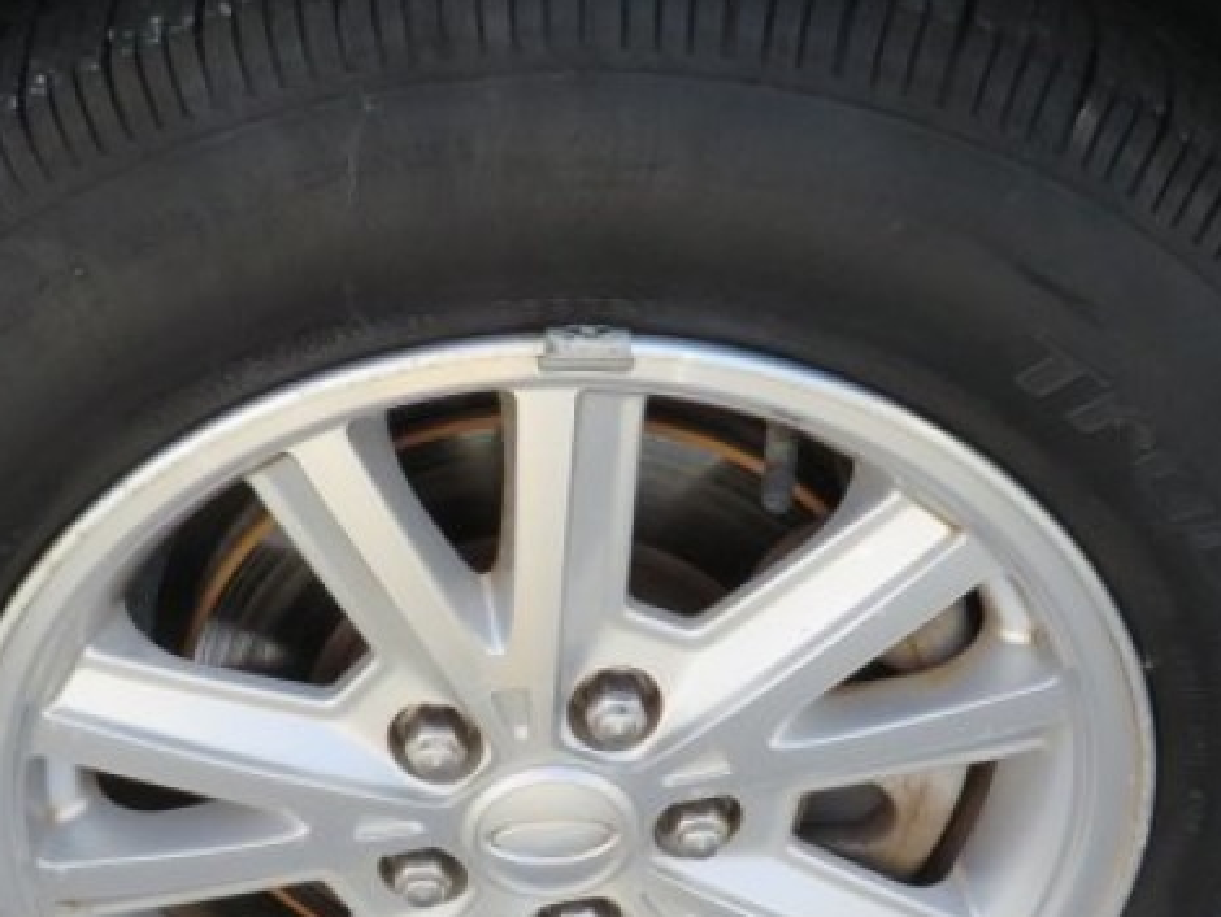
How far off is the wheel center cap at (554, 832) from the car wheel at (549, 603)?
roughly 0.11 m
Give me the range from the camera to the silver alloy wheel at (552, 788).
roughly 1.38 m
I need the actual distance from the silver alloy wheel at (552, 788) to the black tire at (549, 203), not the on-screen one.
roughly 0.25 m
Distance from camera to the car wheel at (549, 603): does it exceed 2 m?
no
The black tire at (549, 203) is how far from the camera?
roughly 1.22 m
